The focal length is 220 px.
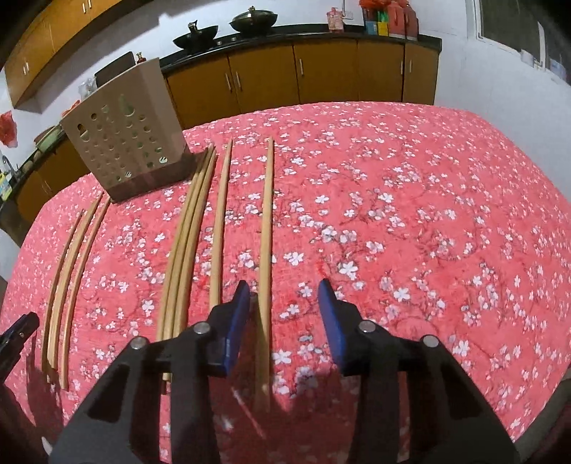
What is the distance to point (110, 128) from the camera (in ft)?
0.510

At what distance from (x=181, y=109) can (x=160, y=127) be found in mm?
1220

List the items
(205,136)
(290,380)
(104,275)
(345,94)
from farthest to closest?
(345,94), (205,136), (104,275), (290,380)

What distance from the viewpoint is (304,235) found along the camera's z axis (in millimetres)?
158

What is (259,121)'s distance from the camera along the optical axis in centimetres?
30.4

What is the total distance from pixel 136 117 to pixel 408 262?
0.269 meters

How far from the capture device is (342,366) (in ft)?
0.214

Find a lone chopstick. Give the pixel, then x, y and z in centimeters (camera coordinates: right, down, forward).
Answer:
(265, 232), at (-1.4, 0.0, 15.9)

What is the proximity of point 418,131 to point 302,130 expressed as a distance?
0.562ft

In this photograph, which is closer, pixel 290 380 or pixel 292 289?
pixel 290 380

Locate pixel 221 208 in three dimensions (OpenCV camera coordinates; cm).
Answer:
(-5.4, -2.1, 18.2)

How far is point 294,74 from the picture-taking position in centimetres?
106.4

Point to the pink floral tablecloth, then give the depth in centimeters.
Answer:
[410, 214], 15.6 centimeters

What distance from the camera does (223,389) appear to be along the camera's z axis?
0.096 metres

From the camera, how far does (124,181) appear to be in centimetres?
21.3

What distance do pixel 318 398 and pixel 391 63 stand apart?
171.2 cm

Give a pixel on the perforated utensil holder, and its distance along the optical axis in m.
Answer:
[121, 135], 0.167 m

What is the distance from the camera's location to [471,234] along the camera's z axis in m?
0.134

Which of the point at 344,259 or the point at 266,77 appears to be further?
the point at 266,77

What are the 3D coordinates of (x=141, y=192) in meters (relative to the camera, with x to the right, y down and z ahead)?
(-0.179, -0.050, 0.229)
